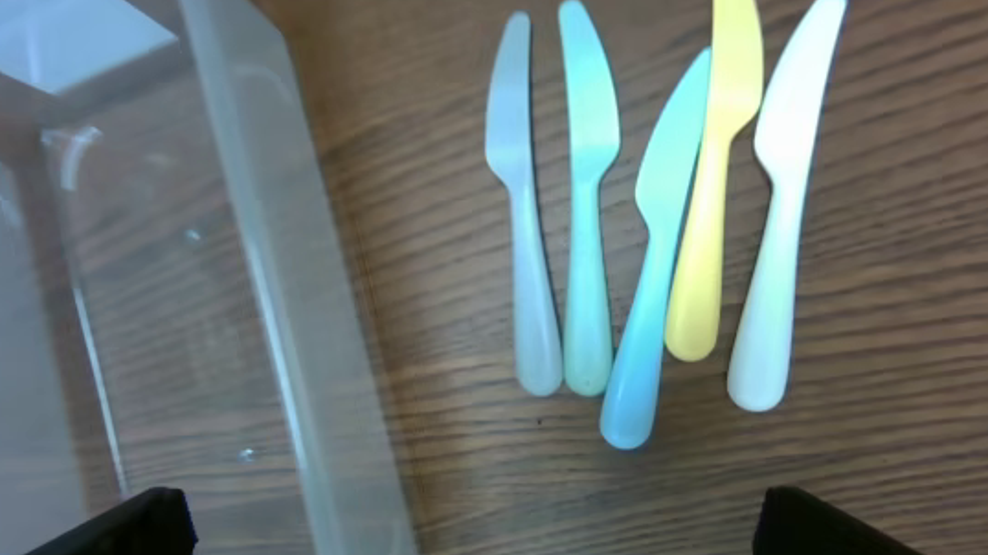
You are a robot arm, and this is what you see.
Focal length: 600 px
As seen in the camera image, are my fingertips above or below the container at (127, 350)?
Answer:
The fingertips appear below the container at (127, 350) in the camera image.
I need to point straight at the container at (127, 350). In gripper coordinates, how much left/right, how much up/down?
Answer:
To center the container at (127, 350) on the tool axis, the gripper moves 18.9 cm left and 9.3 cm down.
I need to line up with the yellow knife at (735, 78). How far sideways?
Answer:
Approximately 11.3 cm right.
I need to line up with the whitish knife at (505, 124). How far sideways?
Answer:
Approximately 1.7 cm right.
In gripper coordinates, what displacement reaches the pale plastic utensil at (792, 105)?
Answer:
Go 13.5 cm right, 4.0 cm up and 18.6 cm forward.
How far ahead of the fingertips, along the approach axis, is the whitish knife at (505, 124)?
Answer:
Looks like 21.2 cm.
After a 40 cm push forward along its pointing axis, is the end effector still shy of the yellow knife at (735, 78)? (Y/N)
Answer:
N.
